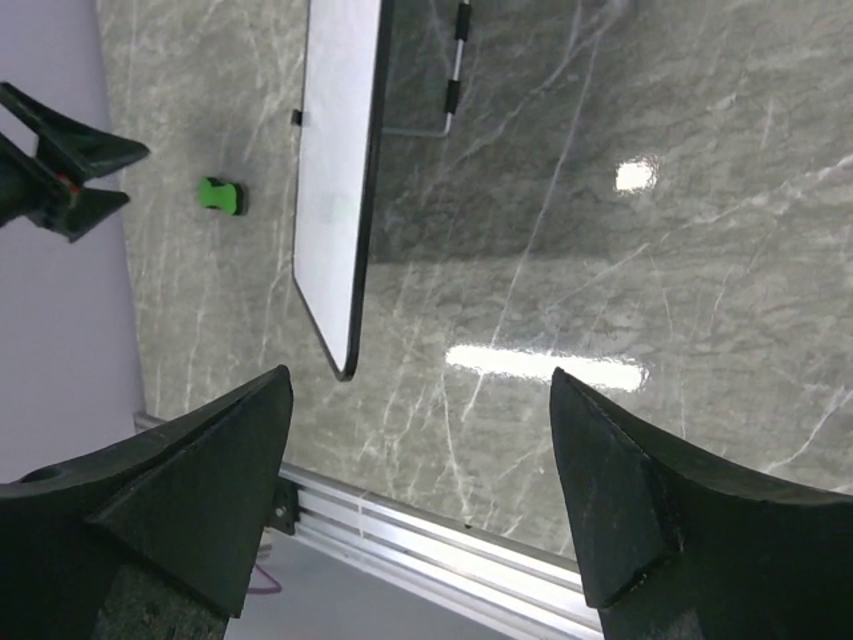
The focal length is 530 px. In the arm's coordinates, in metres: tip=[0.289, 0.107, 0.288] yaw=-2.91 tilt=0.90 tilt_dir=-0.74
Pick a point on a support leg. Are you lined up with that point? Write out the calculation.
Support leg: pixel (453, 98)
Going straight down, the gripper lands at: (659, 290)
Error right in the image ≈ -0.172 m
Error up in the image ≈ 0.152 m
Image right, in the arm's axes = (cos(yaw), sin(yaw)) = (cos(-2.91), sin(-2.91)) = (-0.973, -0.230)
Image up, in the arm's axes = (-sin(yaw), cos(yaw)) = (0.230, -0.973)
Move = error right × image right + error up × image up = -0.172 × (-0.973, -0.230) + 0.152 × (0.230, -0.973) = (0.202, -0.108) m
New position = tip + move = (0.289, 0.107) + (0.202, -0.108) = (0.491, -0.001) m
Distance to move = √(0.202² + (-0.108)²) = 0.229 m
Lined up (within 0.02 m)? 0.229 ≥ 0.02, so no
